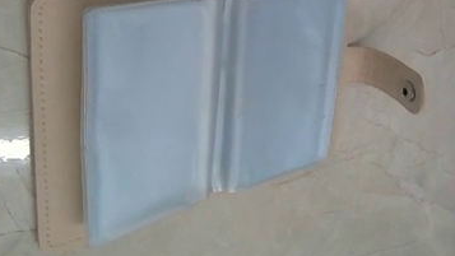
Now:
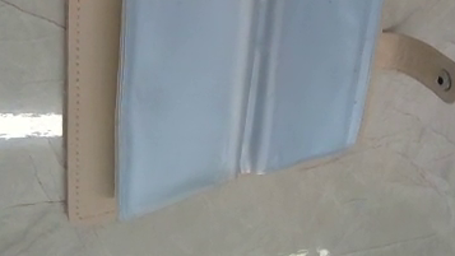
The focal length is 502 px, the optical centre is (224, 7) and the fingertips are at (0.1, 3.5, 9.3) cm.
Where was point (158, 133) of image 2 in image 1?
[126, 156]
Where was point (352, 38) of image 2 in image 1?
[317, 54]
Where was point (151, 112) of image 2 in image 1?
[117, 136]
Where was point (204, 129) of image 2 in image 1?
[173, 150]
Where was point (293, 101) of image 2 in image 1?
[262, 118]
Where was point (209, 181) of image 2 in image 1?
[181, 202]
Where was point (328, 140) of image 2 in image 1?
[299, 155]
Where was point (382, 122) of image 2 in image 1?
[354, 134]
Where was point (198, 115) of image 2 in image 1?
[165, 137]
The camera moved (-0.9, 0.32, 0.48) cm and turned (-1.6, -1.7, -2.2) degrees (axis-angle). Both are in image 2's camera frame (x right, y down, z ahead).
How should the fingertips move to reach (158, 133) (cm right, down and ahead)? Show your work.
Match in image 1: (126, 156)
Lens distortion: small
With the camera's turn undone = (126, 156) rotated by (1.6, 1.7, 2.2) degrees = (137, 137)
Shift in x = 137 - 158 = -21 px
Pixels from centre = 137 - 224 = -87 px
Depth = (focal length · move right - pixels from centre · move ahead) / shift = (502 · (-0.9) - (-87) · 0.48) / (-21) = (-451.8 - (-41.76)) / (-21) = -410.04 / (-21) = 19.5 cm
Right of the camera = (x - centre x) · depth / focal length = (158 - 224) · 19.5 / 502 = -2.6 cm
Down from the camera = (y - centre y) · depth / focal length = (133 - 7) · 19.5 / 502 = 4.9 cm
Offset = (right, down, depth) - fingertips = (-2.6, 4.9, 19.5) - (0.1, 3.5, 9.3) = (-2.7, 1.4, 10.2) cm
Between the fingers? no
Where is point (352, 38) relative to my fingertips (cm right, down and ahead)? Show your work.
Match in image 1: (317, 54)
Lens distortion: small
With the camera's turn undone = (317, 54) rotated by (1.6, 1.7, 2.2) degrees = (331, 44)
Shift in x = 331 - 352 = -21 px
Pixels from centre = 331 - 224 = 107 px
Depth = (focal length · move right - pixels from centre · move ahead) / shift = (502 · (-0.9) - 107 · 0.48) / (-21) = (-451.8 - 51.36) / (-21) = -503.16 / (-21) = 24.0 cm
Right of the camera = (x - centre x) · depth / focal length = (352 - 224) · 24.0 / 502 = 6.1 cm
Down from the camera = (y - centre y) · depth / focal length = (38 - 7) · 24.0 / 502 = 1.5 cm
Offset = (right, down, depth) - fingertips = (6.1, 1.5, 24.0) - (0.1, 3.5, 9.3) = (6.0, -2.0, 14.7) cm
Between the fingers? no
